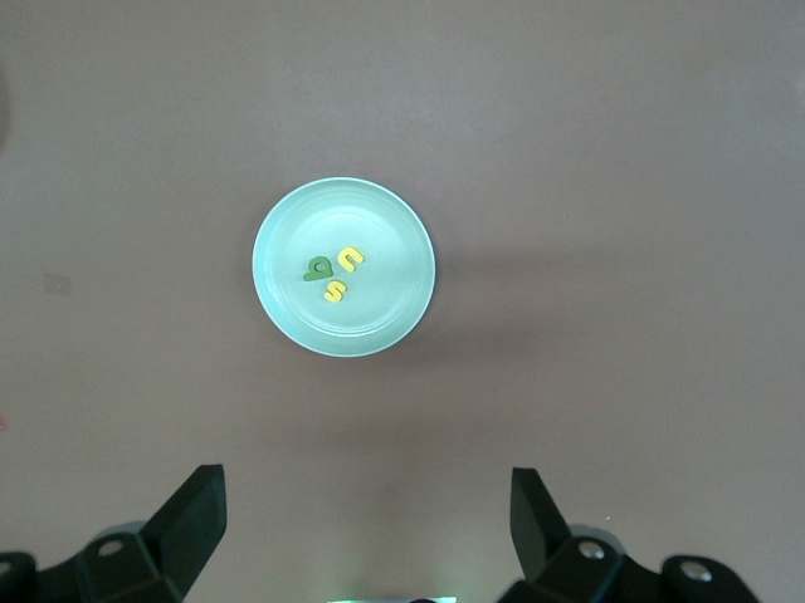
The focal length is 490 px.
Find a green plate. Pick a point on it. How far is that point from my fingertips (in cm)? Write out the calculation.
Where the fingertips would meet: pixel (373, 480), depth ≈ 16.4 cm
Green plate: pixel (344, 233), depth ≈ 53.4 cm
Ahead = object depth − fingertip depth = 53.4 − 16.4 = 37.0 cm
Right of the fingertips ≈ -5.7 cm
Down from the fingertips ≈ -13.7 cm
Total distance = √(ahead² + right² + down²) = √(37.0² + (-5.7)² + (-13.7)²) = 39.9 cm
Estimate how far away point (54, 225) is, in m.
0.55
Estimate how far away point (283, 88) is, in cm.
50.8
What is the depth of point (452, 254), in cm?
54.5
